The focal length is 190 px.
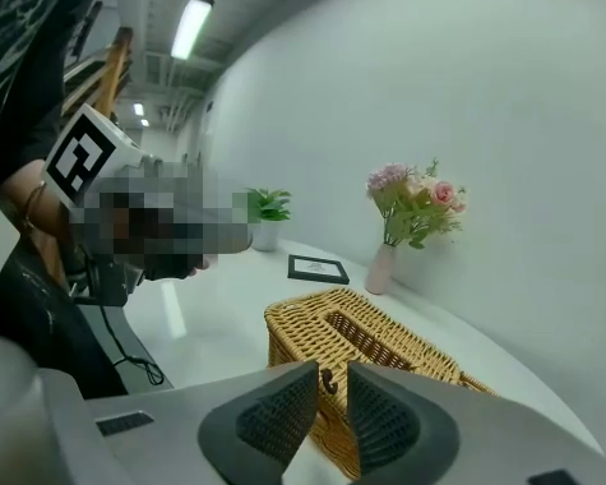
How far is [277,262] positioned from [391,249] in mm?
302

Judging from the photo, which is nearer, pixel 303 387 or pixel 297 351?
pixel 303 387

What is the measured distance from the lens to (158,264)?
0.567 feet

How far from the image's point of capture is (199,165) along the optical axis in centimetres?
276.8

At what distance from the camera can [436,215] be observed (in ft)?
1.053

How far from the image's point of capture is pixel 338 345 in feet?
0.527

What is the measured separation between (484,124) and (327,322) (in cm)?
60.1

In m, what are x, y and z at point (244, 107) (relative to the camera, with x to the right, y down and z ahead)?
(-0.499, -1.097, 1.437)

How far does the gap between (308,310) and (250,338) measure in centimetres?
13.4

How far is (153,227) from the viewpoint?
142 millimetres

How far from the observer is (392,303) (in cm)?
42.7

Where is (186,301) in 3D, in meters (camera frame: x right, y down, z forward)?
(-0.216, 0.103, 0.325)

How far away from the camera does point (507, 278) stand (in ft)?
1.008

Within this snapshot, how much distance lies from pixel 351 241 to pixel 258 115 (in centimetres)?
114.4

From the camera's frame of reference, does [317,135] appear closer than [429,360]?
No

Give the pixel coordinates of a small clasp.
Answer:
[329,379]

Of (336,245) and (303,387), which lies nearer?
(303,387)

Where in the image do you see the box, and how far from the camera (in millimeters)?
(354, 328), 193 millimeters

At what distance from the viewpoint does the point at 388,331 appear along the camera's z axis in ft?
0.606
